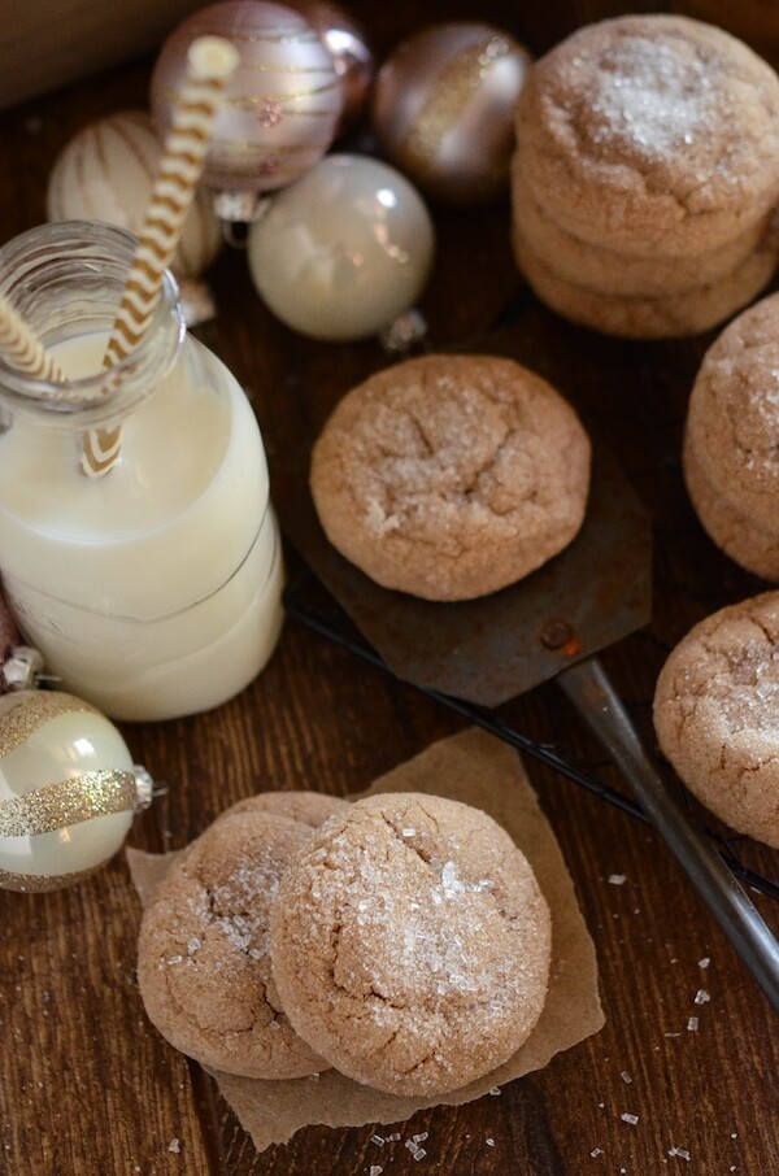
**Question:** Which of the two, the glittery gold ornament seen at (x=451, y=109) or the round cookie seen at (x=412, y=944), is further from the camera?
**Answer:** The glittery gold ornament

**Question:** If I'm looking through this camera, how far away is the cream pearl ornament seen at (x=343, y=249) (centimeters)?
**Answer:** ~54.8 cm

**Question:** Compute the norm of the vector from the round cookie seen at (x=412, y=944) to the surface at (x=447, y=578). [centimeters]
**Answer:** ~10.5 cm

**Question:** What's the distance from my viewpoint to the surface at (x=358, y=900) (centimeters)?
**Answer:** ~47.0 cm

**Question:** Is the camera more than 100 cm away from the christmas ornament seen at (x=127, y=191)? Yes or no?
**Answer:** No

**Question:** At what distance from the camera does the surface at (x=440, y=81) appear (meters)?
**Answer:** ~0.560 m

